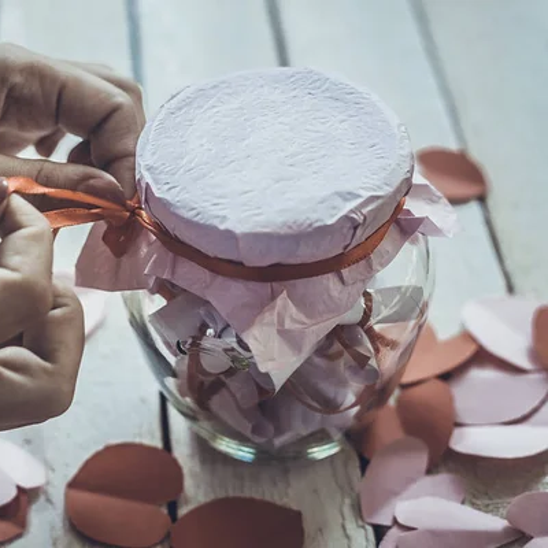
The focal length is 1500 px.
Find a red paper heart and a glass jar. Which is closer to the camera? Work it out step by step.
Red paper heart: pixel (428, 415), depth ~ 52.4 cm
Glass jar: pixel (274, 258), depth ~ 42.3 cm
Comparison: 42.3 < 52.4
Answer: glass jar
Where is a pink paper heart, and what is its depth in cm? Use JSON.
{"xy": [391, 478], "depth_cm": 50.8}
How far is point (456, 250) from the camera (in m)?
0.580
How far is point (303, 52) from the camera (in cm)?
65.9
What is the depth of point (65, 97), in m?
0.489
